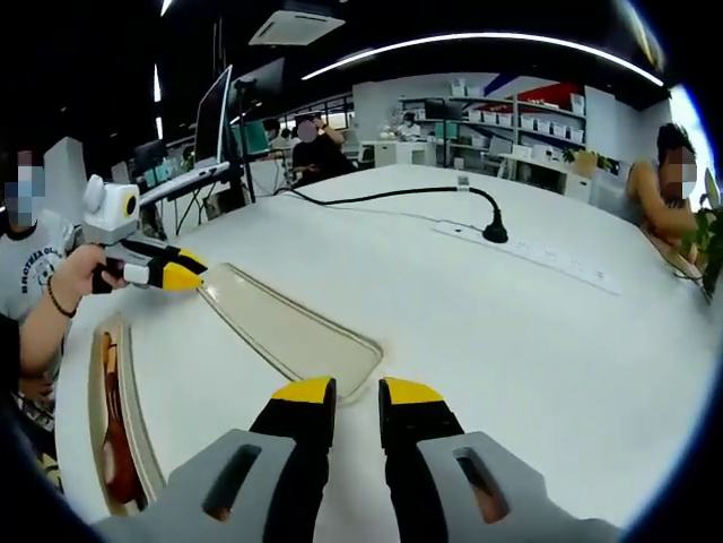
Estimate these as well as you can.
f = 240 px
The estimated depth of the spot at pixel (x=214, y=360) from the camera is 0.149 metres.
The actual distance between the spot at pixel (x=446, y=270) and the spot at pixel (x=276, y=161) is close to 1.919 metres.
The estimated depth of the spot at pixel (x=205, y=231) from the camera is 0.411 metres.
